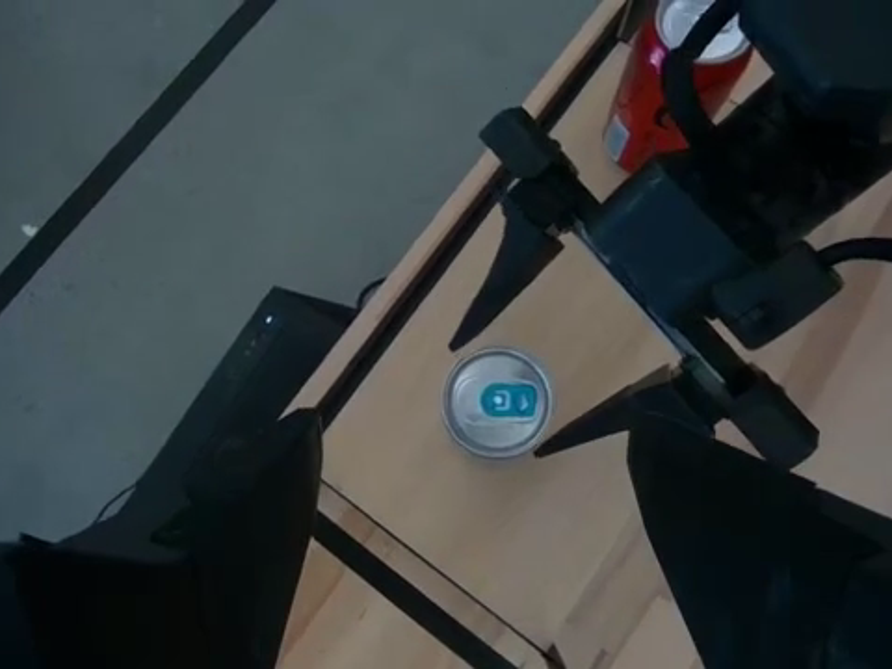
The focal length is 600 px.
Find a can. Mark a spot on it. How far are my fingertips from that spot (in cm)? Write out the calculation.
Where the fingertips would meet: at (493, 446), depth ~ 11.0 cm
Can: at (497, 400), depth ~ 27.5 cm
Forward = object depth - fingertip depth = 27.5 - 11.0 = 16.5 cm
Right of the fingertips ~ 1.7 cm
Down from the fingertips ~ 0.8 cm
Distance = sqrt(forward**2 + right**2 + down**2) = sqrt(16.5**2 + 1.7**2 + 0.8**2) = 16.6 cm
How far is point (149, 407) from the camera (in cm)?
132.8
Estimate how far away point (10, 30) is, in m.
1.596
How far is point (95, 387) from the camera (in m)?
1.347
